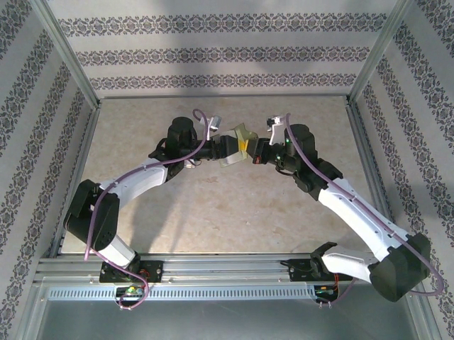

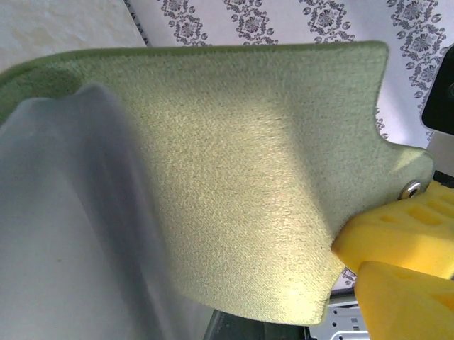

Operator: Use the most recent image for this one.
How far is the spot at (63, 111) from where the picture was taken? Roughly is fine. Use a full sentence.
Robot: The z-distance from the camera to the spot at (63, 111) is 0.07 m.
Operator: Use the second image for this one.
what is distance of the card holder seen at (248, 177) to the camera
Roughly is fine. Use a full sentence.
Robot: Along the camera's viewing axis, the card holder seen at (248, 177) is 0.08 m out.
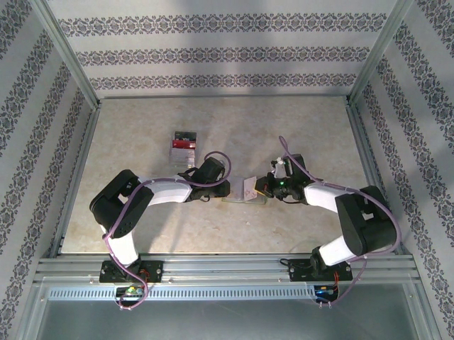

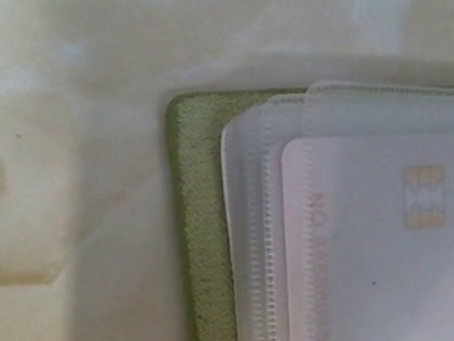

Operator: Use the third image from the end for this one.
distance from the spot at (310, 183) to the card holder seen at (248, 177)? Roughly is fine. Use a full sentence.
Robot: Measured in 3D, the distance from the spot at (310, 183) to the card holder seen at (248, 177) is 0.02 m.
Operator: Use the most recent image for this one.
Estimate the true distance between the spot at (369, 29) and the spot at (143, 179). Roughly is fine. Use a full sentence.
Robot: The spot at (369, 29) and the spot at (143, 179) are 0.05 m apart.
